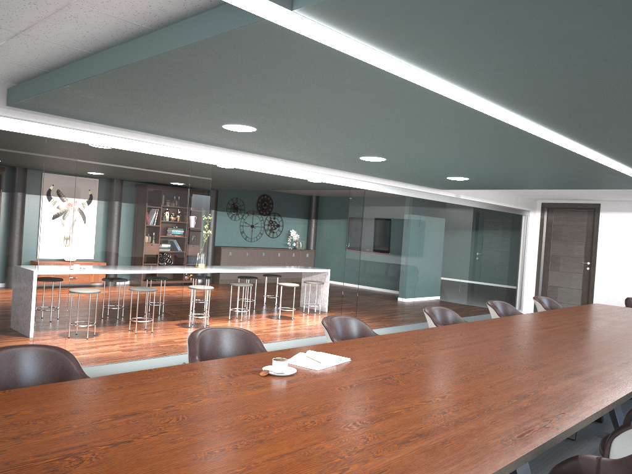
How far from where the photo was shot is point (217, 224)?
12369 millimetres

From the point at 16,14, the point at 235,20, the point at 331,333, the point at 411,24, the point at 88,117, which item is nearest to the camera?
the point at 411,24

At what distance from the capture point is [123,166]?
14.9 feet

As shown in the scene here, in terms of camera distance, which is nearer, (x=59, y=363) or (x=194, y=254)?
(x=59, y=363)

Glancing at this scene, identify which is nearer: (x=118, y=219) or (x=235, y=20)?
(x=235, y=20)

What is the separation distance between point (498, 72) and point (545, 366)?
1497 millimetres

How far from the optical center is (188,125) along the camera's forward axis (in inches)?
160

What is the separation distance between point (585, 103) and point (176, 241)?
3508mm

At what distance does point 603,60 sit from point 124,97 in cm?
253

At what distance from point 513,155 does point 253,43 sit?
293 cm

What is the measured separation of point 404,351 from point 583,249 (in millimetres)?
8222

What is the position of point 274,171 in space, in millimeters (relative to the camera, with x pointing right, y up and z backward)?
(-430, 682, -5733)

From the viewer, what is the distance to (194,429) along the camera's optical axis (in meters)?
1.62

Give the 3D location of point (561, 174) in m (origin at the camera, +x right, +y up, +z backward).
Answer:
(2.39, 0.61, -5.34)

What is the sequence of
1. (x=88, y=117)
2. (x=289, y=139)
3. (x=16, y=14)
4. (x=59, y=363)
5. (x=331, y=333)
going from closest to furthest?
(x=59, y=363) < (x=16, y=14) < (x=331, y=333) < (x=88, y=117) < (x=289, y=139)

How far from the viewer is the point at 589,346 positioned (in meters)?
3.46

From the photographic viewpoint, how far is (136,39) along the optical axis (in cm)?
253

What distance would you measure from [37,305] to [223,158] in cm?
209

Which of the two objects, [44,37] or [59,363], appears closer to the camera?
[59,363]

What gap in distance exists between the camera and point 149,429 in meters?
1.60

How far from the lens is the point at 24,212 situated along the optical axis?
403 cm

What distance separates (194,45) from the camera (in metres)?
2.22

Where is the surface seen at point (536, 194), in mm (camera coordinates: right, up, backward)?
(3726, 724, -9243)
